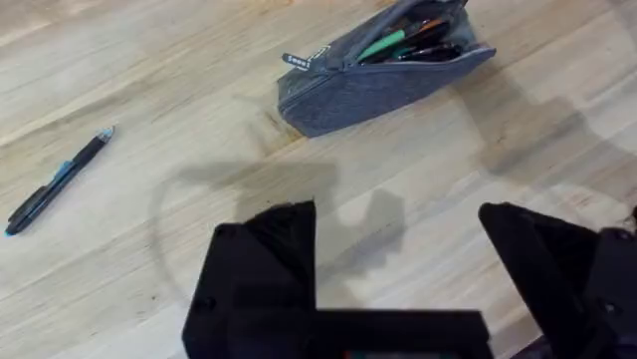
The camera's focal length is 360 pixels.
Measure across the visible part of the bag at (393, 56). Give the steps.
Real span ≈ 23.6 cm
Edge pixels: (280, 110), (468, 22)
Span in pixels = √((468 − 280)² + (110 − 22)²) = 208 px
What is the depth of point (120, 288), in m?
0.381
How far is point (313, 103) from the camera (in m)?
0.362
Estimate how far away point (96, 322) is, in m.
0.376
